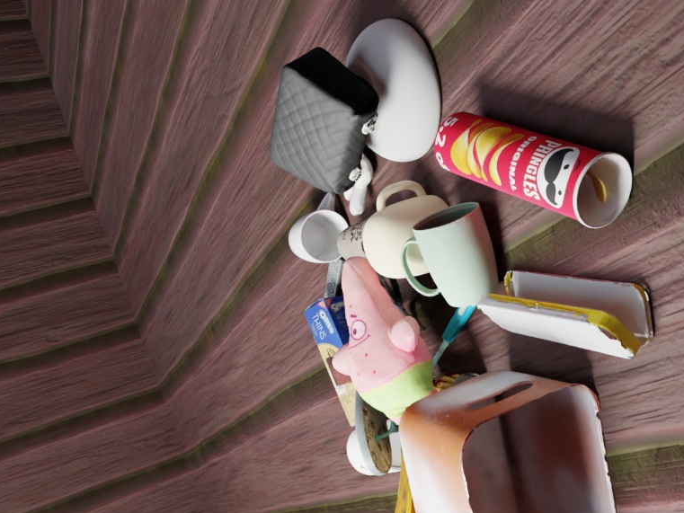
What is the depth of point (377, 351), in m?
1.004
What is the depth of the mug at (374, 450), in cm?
129.0
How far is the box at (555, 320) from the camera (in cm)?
85.7
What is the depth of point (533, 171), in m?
0.788
